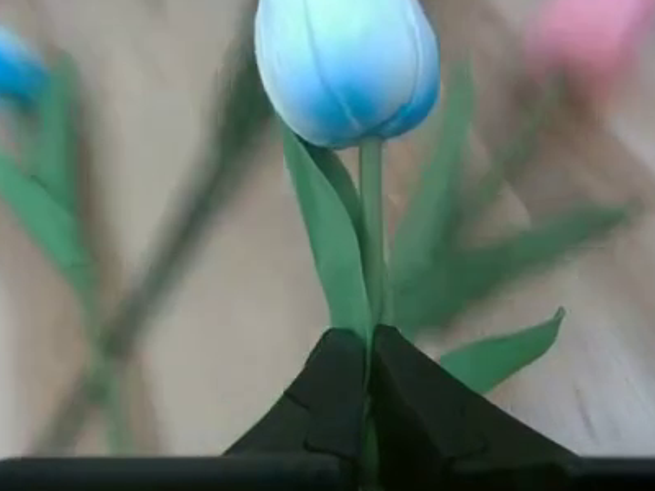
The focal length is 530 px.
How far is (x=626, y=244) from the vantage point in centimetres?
15.5

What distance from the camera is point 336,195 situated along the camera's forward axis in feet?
0.383

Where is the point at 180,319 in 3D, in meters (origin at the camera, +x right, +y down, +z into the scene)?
(-0.048, 0.024, 0.172)

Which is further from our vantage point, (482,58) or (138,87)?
(138,87)

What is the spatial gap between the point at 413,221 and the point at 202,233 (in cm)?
7.3

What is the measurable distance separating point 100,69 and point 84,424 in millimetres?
153

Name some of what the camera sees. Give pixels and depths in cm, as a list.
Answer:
- white tulip [344, 49]: 10.2 cm

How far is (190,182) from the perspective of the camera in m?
0.195

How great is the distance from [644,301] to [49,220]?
0.648ft

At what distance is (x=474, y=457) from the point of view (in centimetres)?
5.8

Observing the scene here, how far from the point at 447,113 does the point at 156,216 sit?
0.110 meters

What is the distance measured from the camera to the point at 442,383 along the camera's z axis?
7.9cm

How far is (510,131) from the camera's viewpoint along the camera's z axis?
17.8cm

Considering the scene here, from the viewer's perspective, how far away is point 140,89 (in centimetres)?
22.2

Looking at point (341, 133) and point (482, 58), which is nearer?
point (341, 133)

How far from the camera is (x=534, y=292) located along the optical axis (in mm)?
154

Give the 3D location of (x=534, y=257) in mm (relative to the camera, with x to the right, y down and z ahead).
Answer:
(61, 4, 158)

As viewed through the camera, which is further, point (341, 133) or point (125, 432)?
point (125, 432)
